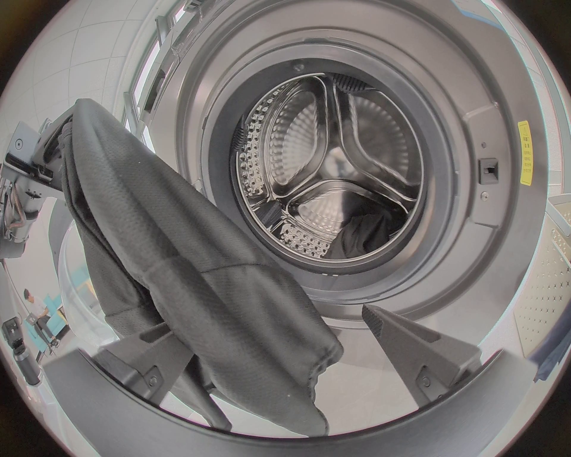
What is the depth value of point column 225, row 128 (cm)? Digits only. 18.2
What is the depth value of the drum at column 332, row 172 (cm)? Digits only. 39.6
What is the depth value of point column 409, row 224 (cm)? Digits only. 17.5
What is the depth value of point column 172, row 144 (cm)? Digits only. 22.1
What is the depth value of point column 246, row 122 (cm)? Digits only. 20.5
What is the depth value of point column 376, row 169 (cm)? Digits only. 33.8
